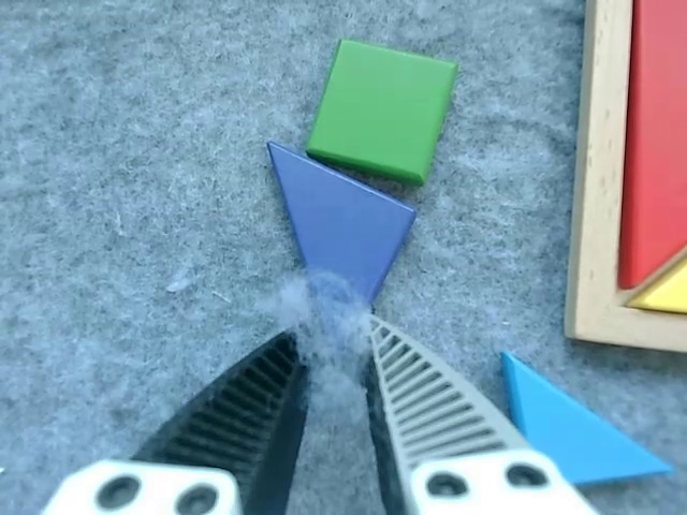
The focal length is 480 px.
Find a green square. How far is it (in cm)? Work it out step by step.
Location: (388, 97)
Endpoints: (364, 171), (399, 52)
Span in pixels = sqrt((399 - 364)^2 + (171 - 52)^2) = 124 px
Physical span: about 3.5 cm
Distance from the camera = focal length * physical span / span in pixels = 480 * 3.5 / 124 = 13.5 cm
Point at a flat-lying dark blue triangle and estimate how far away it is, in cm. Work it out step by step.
Location: (351, 227)
Endpoints: (303, 257), (344, 175)
Span in pixels = sqrt((344 - 303)^2 + (257 - 175)^2) = 92 px
Physical span: about 2.5 cm
Distance from the camera = focal length * physical span / span in pixels = 480 * 2.5 / 92 = 13.0 cm
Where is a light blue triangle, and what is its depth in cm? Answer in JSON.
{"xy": [590, 451], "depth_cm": 11.6}
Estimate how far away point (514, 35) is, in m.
0.142
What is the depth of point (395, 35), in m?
0.146
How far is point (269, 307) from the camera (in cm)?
13.8
